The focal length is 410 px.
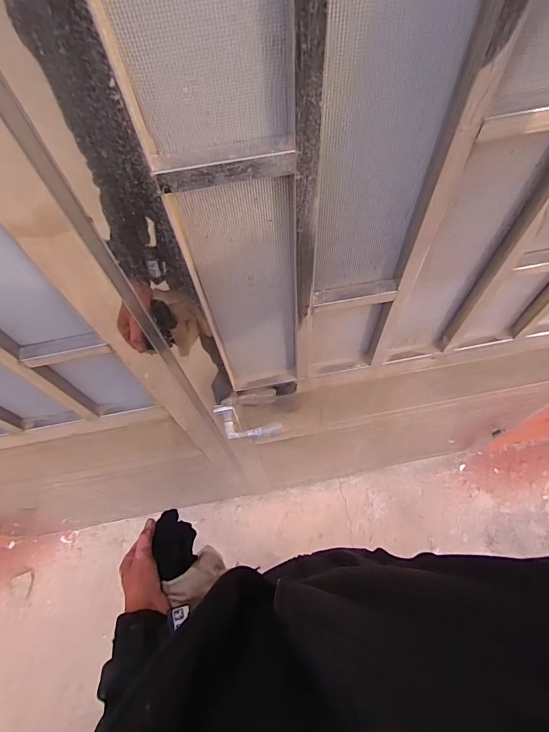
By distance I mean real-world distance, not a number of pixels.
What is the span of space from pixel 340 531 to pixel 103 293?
1343 mm

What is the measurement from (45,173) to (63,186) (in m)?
0.015

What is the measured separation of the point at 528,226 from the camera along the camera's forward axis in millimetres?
439

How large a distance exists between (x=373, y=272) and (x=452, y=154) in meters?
0.166

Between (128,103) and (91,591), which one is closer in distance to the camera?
(128,103)

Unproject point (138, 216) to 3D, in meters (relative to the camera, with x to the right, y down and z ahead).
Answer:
(-0.110, -0.121, 0.327)

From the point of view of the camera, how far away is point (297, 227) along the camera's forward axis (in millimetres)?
365

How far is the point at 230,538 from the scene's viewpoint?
58.93 inches

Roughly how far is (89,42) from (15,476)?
5.358ft

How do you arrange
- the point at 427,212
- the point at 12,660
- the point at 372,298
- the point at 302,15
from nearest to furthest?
1. the point at 302,15
2. the point at 427,212
3. the point at 372,298
4. the point at 12,660

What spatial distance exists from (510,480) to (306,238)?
5.005ft

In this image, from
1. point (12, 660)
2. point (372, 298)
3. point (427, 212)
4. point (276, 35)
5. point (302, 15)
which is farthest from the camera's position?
point (12, 660)

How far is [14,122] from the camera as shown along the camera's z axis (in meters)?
0.246

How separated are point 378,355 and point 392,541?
1090 mm

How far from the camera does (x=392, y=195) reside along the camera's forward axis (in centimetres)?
37.9

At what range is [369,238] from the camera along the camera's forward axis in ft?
1.411

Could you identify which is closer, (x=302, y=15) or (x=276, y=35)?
(x=302, y=15)

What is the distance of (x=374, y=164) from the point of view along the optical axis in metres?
0.346

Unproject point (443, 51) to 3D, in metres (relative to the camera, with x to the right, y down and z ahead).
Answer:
(0.115, -0.214, 0.276)

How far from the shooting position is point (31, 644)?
54.64 inches

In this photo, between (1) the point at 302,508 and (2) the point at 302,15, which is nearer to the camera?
(2) the point at 302,15

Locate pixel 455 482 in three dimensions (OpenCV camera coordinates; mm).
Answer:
(678, 437, 1522)

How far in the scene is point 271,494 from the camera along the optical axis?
151.1cm
